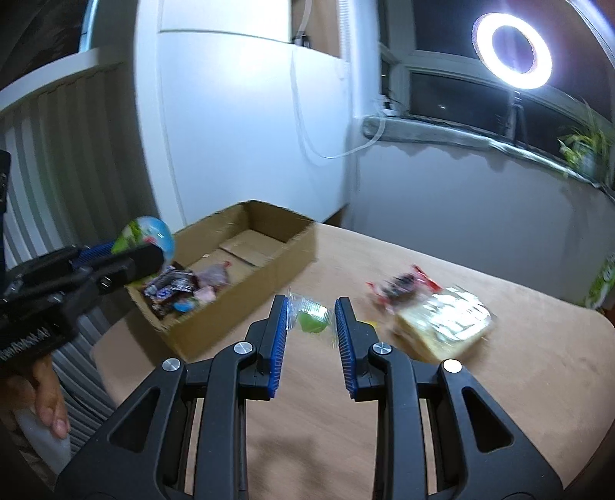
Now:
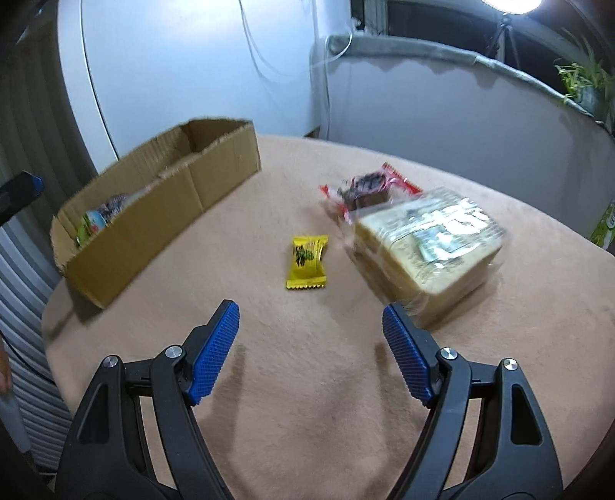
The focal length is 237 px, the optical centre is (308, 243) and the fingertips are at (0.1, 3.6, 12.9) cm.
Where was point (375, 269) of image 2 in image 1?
[407, 345]
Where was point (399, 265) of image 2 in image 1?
[423, 344]
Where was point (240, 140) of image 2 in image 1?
[309, 238]
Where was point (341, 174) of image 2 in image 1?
[380, 269]
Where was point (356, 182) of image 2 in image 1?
[395, 282]
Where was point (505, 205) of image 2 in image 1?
[501, 289]
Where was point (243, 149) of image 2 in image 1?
[309, 245]
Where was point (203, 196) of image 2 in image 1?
[277, 282]
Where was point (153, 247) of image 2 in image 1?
[234, 319]
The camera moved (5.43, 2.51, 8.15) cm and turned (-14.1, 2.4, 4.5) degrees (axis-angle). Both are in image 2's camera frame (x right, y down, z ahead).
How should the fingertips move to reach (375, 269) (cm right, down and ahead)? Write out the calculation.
Match in image 1: (407, 345)
Lens distortion: too large to triangulate
Estimated depth ≈ 16.0 cm
Right of the camera ≈ 4.7 cm
Down from the camera ≈ 1.8 cm
From the fingertips = (right, down, depth) - fingertips = (4.7, 1.8, 16.0) - (0.1, 3.6, 12.9) = (4.6, -1.8, 3.1) cm
Between the fingers? no
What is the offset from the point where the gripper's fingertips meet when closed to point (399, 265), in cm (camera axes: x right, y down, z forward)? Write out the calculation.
Match in image 1: (423, 344)
Lens distortion: too large to triangulate
Estimated depth ≈ 13.5 cm
Right of the camera ≈ 5.5 cm
Down from the camera ≈ 1.4 cm
From the fingertips = (right, down, depth) - fingertips = (5.5, 1.4, 13.5) - (0.1, 3.6, 12.9) = (5.4, -2.2, 0.6) cm
Between the fingers? no
